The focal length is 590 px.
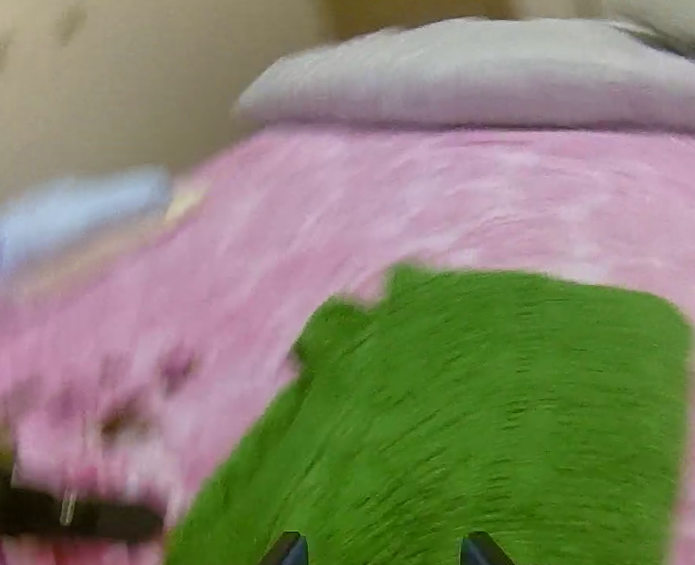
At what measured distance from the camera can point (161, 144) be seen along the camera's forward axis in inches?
73.46

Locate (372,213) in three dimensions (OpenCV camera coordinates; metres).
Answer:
(0.027, -0.077, 0.662)

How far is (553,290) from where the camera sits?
12.21 inches

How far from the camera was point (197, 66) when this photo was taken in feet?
6.298

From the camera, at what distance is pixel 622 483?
0.683 ft

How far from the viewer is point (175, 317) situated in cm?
53.6

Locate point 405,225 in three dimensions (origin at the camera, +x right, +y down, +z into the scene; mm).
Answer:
(58, -59, 611)

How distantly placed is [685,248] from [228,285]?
42.2 centimetres

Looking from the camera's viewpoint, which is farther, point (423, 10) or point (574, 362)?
point (423, 10)

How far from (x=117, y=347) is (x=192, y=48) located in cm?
166.9

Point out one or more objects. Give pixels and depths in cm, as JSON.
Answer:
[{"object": "pale blue cloth", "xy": [62, 217], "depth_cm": 67.5}, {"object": "sweater", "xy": [499, 409], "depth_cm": 25.2}]

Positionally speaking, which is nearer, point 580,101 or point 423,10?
point 580,101

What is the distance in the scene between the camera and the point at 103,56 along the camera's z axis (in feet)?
5.433

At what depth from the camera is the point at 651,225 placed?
0.489m

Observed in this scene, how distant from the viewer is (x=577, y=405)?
0.796 ft

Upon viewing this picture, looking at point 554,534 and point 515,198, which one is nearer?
point 554,534

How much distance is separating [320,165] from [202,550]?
68.0cm

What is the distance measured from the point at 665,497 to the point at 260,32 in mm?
2210
